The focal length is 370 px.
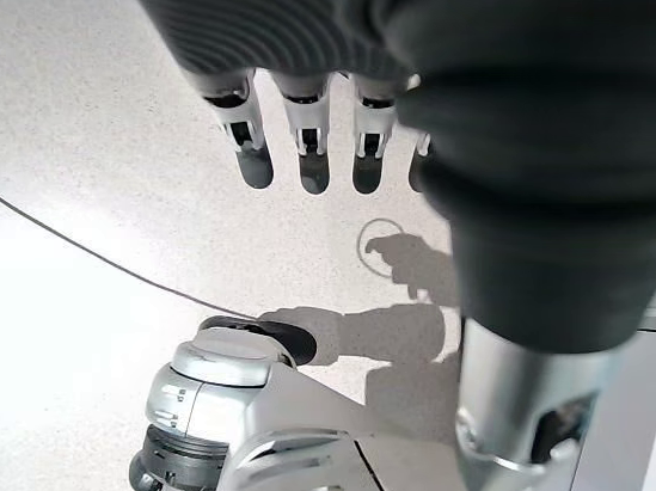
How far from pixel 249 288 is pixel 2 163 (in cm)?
38.5

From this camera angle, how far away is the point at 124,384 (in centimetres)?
52.8

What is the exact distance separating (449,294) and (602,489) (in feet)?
1.201

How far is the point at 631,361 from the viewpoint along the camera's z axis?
546 millimetres

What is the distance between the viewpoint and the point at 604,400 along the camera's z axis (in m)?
0.551

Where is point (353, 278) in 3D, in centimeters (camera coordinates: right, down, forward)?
(4.6, 6.0, 65.9)

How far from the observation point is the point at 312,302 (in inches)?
24.96

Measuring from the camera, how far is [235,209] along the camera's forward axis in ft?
2.071

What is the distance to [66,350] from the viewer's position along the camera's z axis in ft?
1.707

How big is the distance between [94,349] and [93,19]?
512 mm

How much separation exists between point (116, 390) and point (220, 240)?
27.0 centimetres

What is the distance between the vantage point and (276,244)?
2.095 feet

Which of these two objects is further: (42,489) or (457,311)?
(457,311)

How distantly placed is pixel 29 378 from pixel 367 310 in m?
0.512

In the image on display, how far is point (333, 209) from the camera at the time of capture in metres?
0.677

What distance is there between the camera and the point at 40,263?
53.7cm

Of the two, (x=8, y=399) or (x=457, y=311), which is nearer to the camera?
(x=8, y=399)

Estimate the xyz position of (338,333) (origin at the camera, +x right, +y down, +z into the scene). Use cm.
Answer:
(1.9, 15.7, 63.6)

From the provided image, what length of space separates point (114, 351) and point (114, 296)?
8.1cm

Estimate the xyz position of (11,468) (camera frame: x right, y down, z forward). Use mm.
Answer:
(-418, 295, 464)
